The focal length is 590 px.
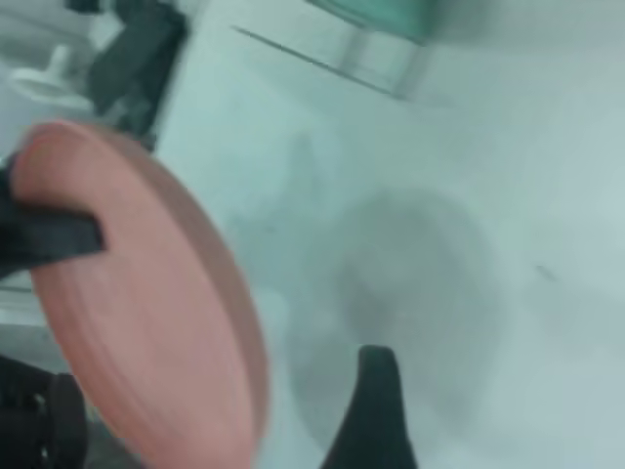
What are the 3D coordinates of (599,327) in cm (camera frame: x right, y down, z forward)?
(12.2, 3.7, 25.0)

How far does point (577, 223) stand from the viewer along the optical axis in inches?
10.50

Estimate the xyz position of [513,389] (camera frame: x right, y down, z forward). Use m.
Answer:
(0.096, 0.070, 0.280)

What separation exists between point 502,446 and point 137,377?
0.671 ft

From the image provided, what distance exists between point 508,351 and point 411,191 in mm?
117

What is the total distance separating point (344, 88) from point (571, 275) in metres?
0.24

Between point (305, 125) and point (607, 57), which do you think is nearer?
point (607, 57)

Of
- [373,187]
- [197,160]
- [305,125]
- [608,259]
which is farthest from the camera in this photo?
[197,160]

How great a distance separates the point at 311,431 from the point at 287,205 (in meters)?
0.18

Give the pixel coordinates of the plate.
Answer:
(146, 313)

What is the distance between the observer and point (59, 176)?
314 millimetres

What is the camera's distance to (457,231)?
0.33m

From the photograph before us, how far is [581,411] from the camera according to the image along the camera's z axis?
25.0cm

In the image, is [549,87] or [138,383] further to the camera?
[138,383]

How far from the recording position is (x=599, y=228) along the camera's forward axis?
258 mm

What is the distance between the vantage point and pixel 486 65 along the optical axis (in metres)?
0.33

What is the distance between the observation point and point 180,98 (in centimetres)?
79.5

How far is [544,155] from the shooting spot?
0.945ft
